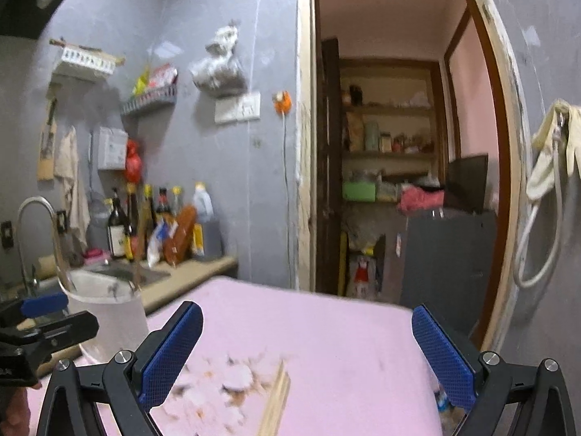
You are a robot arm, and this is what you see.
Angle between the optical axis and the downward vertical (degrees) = 82 deg
